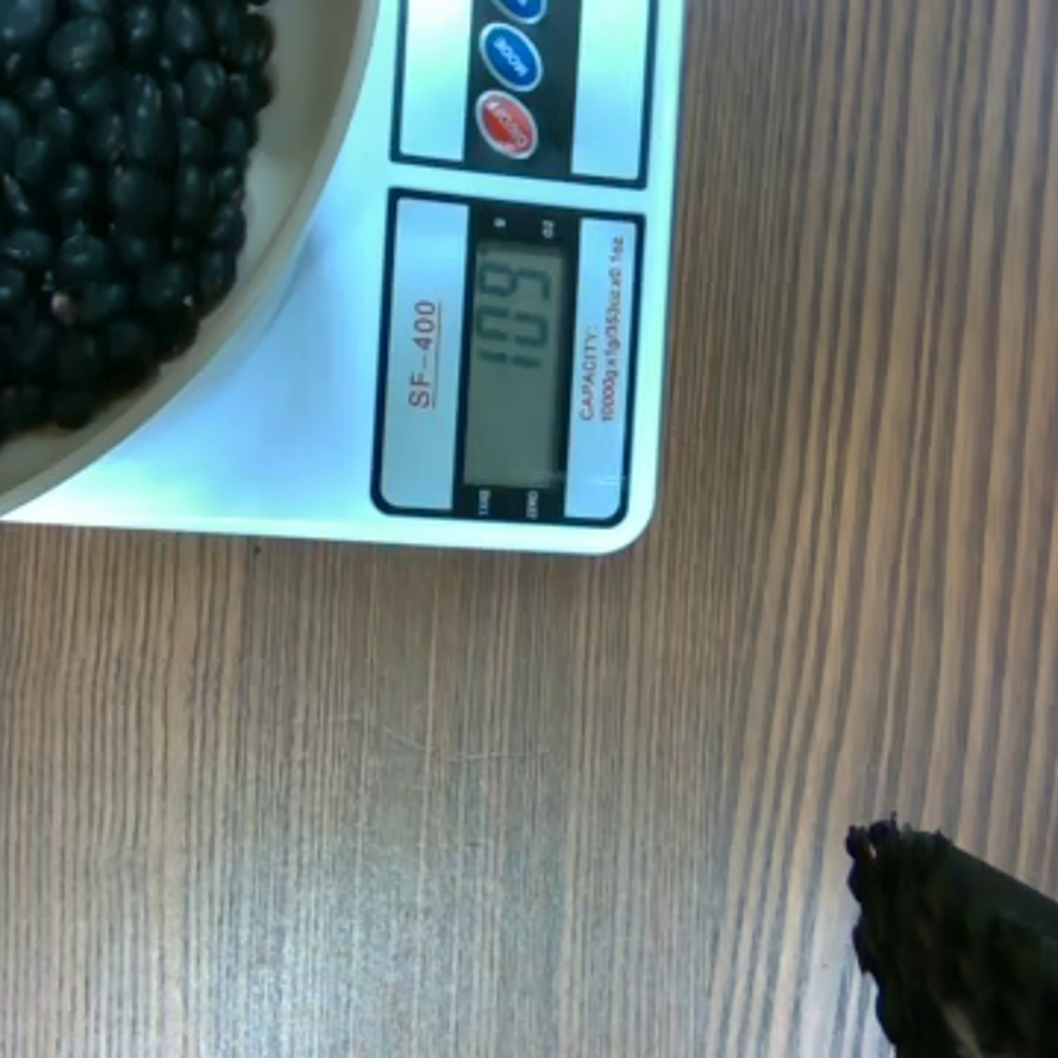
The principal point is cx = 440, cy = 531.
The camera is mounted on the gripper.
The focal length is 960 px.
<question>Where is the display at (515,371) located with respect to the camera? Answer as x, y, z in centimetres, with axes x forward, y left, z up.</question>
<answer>(20.2, -1.6, 3.4)</answer>
